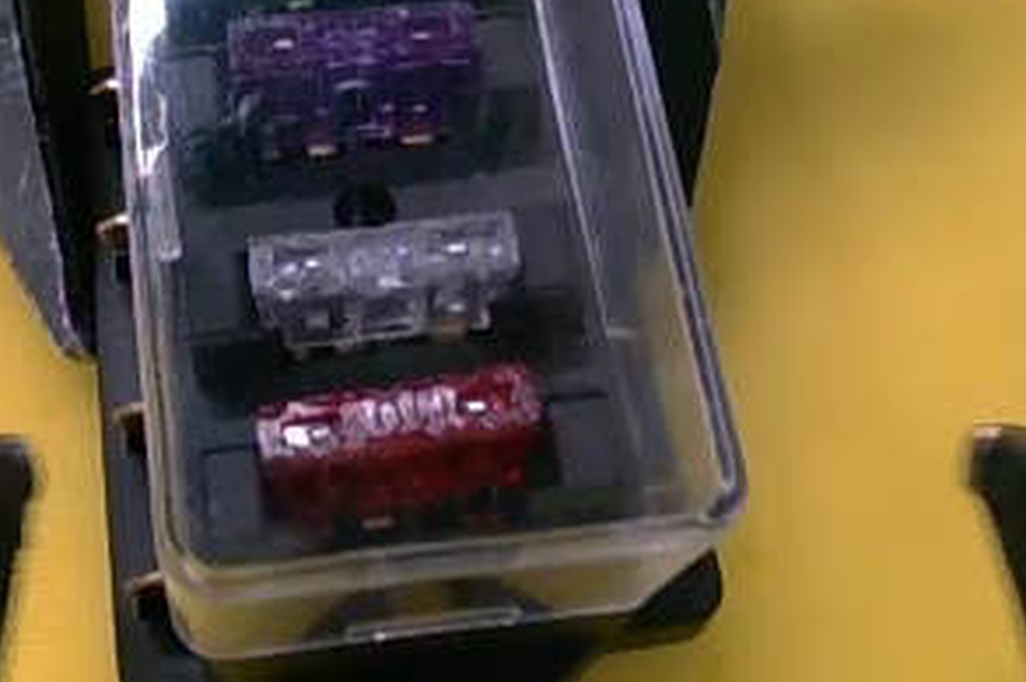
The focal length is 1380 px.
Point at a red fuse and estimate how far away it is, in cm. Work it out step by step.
Position in the image: (393, 442)
Edges: (266, 472), (545, 424)
Span in the image = √((545 - 266)² + (472 - 424)²) = 283 px
True span ≈ 2.1 cm
Distance = focal length × true span / span in the image = 1380 × 2.1 / 283 = 10.2 cm
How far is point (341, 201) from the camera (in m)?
0.116
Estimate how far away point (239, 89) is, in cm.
11.4
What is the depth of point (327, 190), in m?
0.116
